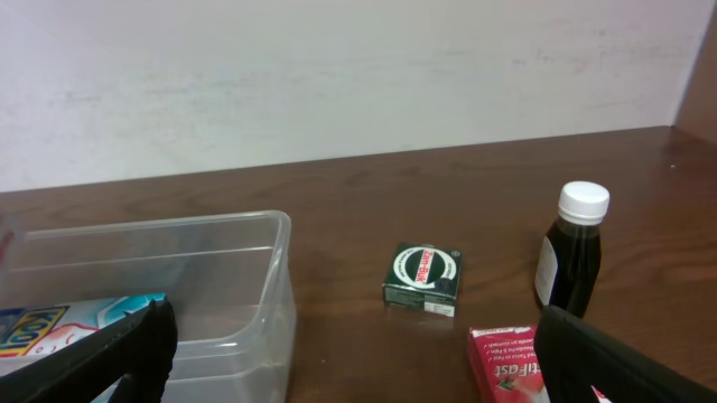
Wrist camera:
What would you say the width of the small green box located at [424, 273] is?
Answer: approximately 6.0 cm
